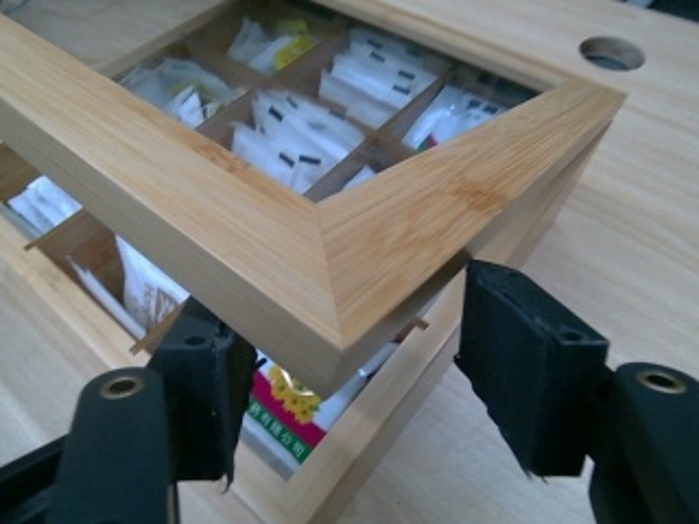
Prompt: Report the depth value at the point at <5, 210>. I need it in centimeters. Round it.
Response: 22 centimeters

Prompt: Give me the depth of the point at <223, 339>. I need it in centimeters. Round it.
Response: 8 centimeters

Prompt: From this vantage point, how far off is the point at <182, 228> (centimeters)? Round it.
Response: 8 centimeters

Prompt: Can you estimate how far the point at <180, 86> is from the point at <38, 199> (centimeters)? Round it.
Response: 10 centimeters

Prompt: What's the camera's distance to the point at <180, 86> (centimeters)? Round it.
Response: 26 centimeters

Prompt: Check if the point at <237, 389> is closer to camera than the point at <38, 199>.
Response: Yep

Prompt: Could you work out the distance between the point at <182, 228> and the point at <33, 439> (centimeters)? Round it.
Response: 20 centimeters

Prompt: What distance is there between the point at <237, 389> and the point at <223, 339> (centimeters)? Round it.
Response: 1 centimeter

